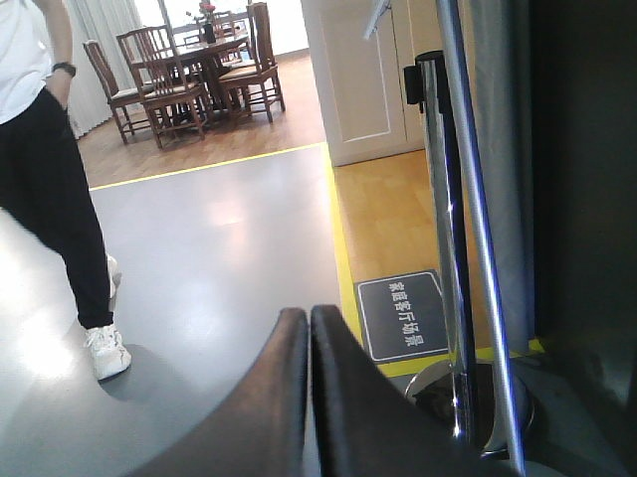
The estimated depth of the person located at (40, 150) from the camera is 52.5 inches.
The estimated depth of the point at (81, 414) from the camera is 56.8 inches.
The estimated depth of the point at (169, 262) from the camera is 86.3 inches.
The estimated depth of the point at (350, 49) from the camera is 104.7 inches.
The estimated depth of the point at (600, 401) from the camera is 40.2 inches.
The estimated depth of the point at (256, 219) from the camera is 94.0 inches.
